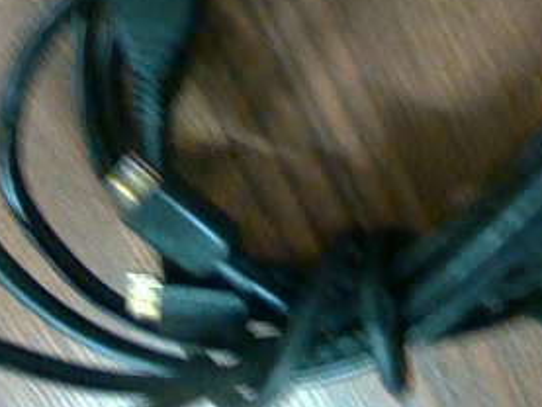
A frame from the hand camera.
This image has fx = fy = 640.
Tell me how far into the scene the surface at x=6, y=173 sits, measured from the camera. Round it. 16 centimetres
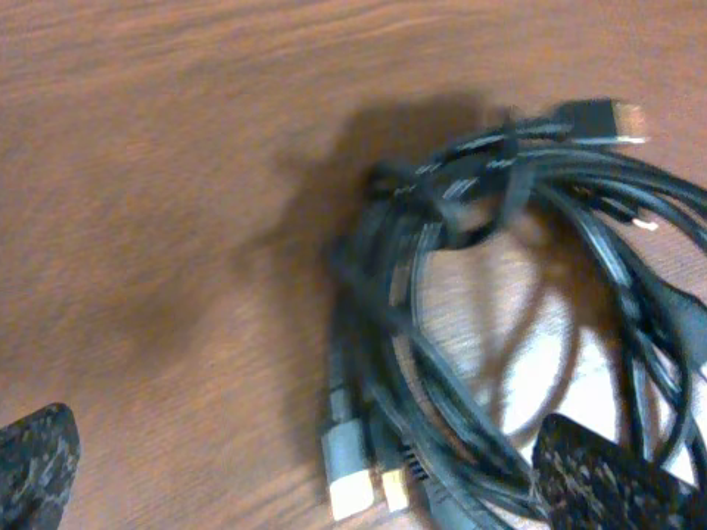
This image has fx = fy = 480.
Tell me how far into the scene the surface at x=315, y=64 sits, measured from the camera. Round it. 16 centimetres
